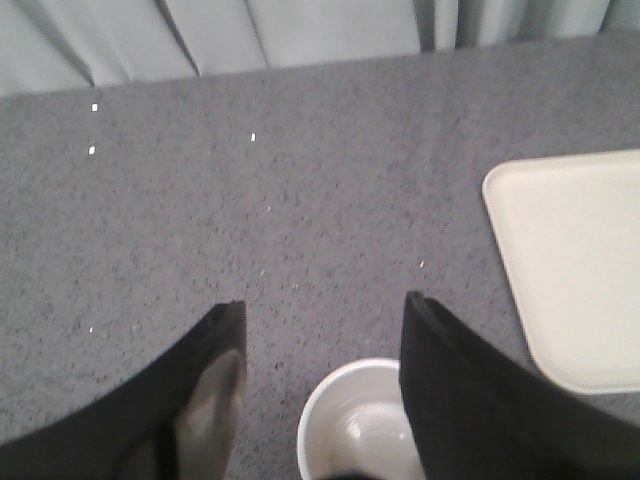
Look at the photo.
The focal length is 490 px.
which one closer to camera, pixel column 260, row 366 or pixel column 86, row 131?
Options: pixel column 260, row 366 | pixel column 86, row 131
pixel column 260, row 366

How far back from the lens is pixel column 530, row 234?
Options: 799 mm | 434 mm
434 mm

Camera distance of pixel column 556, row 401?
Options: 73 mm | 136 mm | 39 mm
73 mm

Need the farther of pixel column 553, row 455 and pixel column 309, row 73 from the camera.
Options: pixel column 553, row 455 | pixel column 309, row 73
pixel column 309, row 73

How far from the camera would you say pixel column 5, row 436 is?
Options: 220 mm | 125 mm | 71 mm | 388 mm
388 mm

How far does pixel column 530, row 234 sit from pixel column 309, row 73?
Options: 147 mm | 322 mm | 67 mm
322 mm

